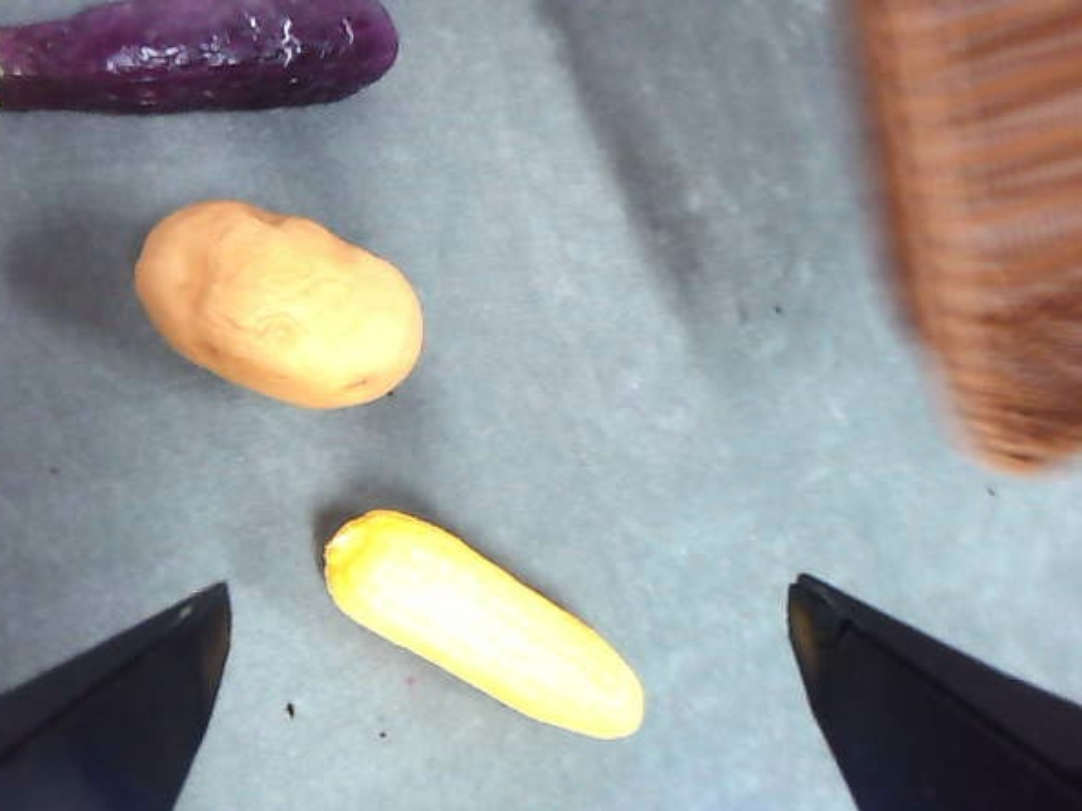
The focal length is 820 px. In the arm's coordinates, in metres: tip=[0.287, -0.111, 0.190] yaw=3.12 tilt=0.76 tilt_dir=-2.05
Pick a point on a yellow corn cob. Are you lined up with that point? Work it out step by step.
Yellow corn cob: pixel (403, 578)
Where the gripper would land, going straight down: (313, 661)
Error right in the picture ≈ 0.021 m
Error up in the picture ≈ 0.024 m
Picture right, in the arm's axes = (cos(yaw), sin(yaw)) = (cos(3.12), sin(3.12)) = (-1.000, 0.022)
Picture up, in the arm's axes = (-sin(yaw), cos(yaw)) = (-0.022, -1.000)
Move = error right * picture right + error up * picture up = 0.021 * (-1.000, 0.022) + 0.024 * (-0.022, -1.000) = (-0.022, -0.024) m
Goal = tip + move = (0.287, -0.111) + (-0.022, -0.024) = (0.265, -0.135) m
Distance to move = sqrt((-0.022)^2 + (-0.024)^2) = 0.033 m
Lined up (within 0.02 m)? 0.033 >= 0.02, so no
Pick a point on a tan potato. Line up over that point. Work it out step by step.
Tan potato: pixel (294, 314)
Where the gripper would land, going straight down: (313, 661)
Error right in the picture ≈ -0.023 m
Error up in the picture ≈ 0.103 m
Picture right, in the arm's axes = (cos(yaw), sin(yaw)) = (cos(3.12), sin(3.12)) = (-1.000, 0.022)
Picture up, in the arm's axes = (-sin(yaw), cos(yaw)) = (-0.022, -1.000)
Move = error right * picture right + error up * picture up = -0.023 * (-1.000, 0.022) + 0.103 * (-0.022, -1.000) = (0.021, -0.104) m
Goal = tip + move = (0.287, -0.111) + (0.021, -0.104) = (0.308, -0.215) m
Distance to move = sqrt(0.021^2 + (-0.104)^2) = 0.106 m
Lined up to begin with (within 0.02 m)? 0.106 >= 0.02, so no
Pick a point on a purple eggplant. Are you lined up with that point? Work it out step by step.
Purple eggplant: pixel (128, 55)
Where the gripper would land, going straight down: (313, 661)
Error right in the picture ≈ -0.083 m
Error up in the picture ≈ 0.200 m
Picture right, in the arm's axes = (cos(yaw), sin(yaw)) = (cos(3.12), sin(3.12)) = (-1.000, 0.022)
Picture up, in the arm's axes = (-sin(yaw), cos(yaw)) = (-0.022, -1.000)
Move = error right * picture right + error up * picture up = -0.083 * (-1.000, 0.022) + 0.200 * (-0.022, -1.000) = (0.079, -0.202) m
Goal = tip + move = (0.287, -0.111) + (0.079, -0.202) = (0.366, -0.313) m
Distance to move = sqrt(0.079^2 + (-0.202)^2) = 0.217 m
Lined up (within 0.02 m)? 0.217 >= 0.02, so no
